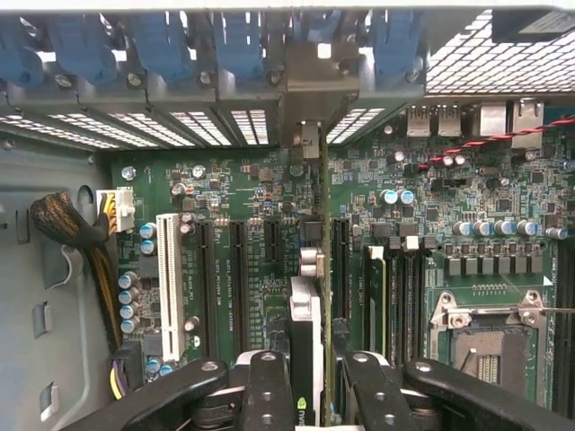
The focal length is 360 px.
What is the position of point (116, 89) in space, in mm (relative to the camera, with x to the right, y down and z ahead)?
(-49, -38, 102)

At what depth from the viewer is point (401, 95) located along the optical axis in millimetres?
105

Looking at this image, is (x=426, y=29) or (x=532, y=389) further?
(x=532, y=389)

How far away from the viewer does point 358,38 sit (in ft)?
0.330

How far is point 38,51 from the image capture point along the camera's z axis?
0.096m

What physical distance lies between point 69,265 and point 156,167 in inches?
2.89

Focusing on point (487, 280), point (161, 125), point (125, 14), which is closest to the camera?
point (125, 14)

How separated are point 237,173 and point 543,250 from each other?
198 millimetres

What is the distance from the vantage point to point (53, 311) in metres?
0.165

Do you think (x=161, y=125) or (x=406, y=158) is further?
(x=406, y=158)

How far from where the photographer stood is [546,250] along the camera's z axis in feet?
0.728

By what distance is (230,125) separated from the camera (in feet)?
0.461

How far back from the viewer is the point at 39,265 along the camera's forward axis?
15.7 cm

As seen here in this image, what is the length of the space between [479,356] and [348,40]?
0.213 m

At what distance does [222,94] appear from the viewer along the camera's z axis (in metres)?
0.103

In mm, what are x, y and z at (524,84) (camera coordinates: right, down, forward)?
(113, -64, 166)

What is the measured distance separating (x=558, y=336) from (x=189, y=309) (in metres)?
0.236

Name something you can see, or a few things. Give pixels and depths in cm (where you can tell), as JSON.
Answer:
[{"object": "gpu", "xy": [308, 323]}, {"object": "motherboard", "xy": [252, 189], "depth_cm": 21.4}]
